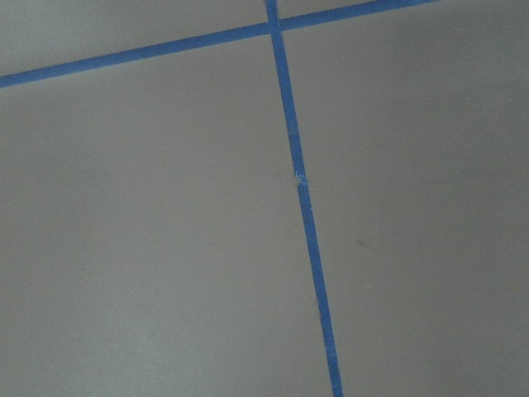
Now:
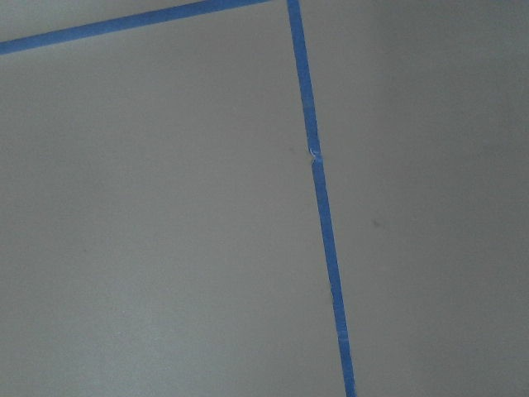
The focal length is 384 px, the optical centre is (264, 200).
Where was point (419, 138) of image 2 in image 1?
[399, 162]
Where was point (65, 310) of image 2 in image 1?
[65, 326]
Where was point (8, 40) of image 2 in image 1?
[13, 74]
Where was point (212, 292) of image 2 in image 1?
[204, 309]
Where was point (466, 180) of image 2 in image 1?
[445, 202]
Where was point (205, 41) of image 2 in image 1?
[196, 73]
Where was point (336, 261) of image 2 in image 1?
[322, 279]
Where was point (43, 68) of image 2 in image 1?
[45, 99]
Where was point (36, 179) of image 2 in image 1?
[38, 202]
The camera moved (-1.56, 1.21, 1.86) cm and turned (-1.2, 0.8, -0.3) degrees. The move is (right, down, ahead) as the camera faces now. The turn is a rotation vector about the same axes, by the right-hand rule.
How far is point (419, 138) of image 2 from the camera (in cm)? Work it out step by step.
In image 1: (399, 162)
Lens distortion: small
Corrected for the turn = (399, 162) rotated by (1.2, -0.8, 0.3) degrees = (394, 155)
Disparity in x = 394 - 419 = -25 px
Pixels from centre = 394 - 264 = 130 px
Depth = (focal length · move right - pixels from centre · move ahead) / disparity = (384 · (-1.56) - 130 · 1.86) / (-25) = (-599.04 - 241.8) / (-25) = -840.84 / (-25) = 33.6 cm
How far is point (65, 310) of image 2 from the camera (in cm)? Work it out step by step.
In image 1: (65, 326)
Lens distortion: small
Corrected for the turn = (65, 326) rotated by (1.2, -0.8, 0.3) degrees = (59, 317)
Disparity in y = 317 - 310 = 7 px, too small to triangulate
Estimated depth ≈ 36.4 cm
